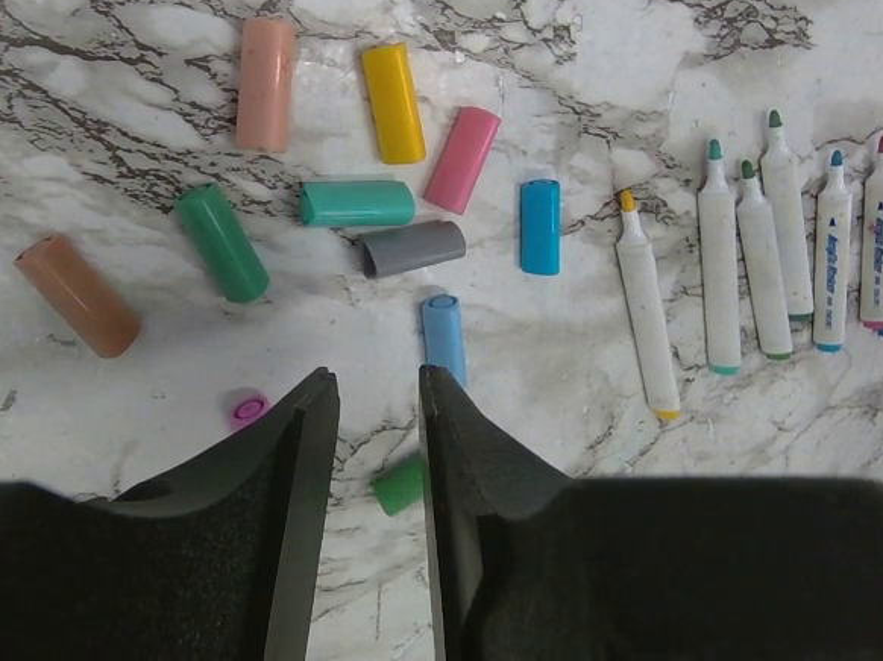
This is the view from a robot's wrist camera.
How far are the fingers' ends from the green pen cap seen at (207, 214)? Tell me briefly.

Around 5.8cm to the green pen cap seen at (207, 214).

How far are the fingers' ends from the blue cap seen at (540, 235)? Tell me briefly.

Around 8.1cm to the blue cap seen at (540, 235).

